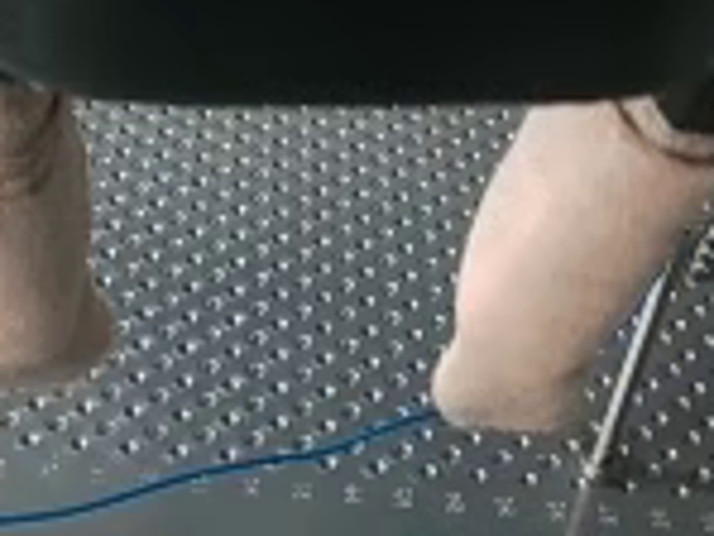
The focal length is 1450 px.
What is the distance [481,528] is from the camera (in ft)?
1.884

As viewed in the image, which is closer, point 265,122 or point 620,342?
point 620,342

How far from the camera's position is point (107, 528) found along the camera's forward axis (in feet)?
1.796

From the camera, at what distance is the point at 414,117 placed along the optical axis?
0.792m

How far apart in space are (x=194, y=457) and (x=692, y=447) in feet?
0.680

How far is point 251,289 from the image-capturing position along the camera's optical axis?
0.665 meters

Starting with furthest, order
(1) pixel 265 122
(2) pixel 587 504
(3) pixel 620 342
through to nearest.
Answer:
(1) pixel 265 122 → (3) pixel 620 342 → (2) pixel 587 504

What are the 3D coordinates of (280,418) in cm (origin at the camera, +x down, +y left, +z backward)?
(6.3, 3.2, -60.5)

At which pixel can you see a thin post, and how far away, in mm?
(634, 361), 568 mm

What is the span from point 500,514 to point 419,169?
22.9cm

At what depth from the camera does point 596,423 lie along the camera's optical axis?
0.628m

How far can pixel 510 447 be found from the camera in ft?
2.003

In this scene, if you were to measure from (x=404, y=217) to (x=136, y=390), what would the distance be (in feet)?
0.594

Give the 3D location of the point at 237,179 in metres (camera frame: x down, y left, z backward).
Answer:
(-0.045, 0.060, -0.729)

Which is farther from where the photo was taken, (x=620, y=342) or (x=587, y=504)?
(x=620, y=342)

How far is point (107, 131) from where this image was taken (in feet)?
2.450

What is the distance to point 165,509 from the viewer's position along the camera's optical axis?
0.558 metres

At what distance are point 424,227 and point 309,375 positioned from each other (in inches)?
4.89
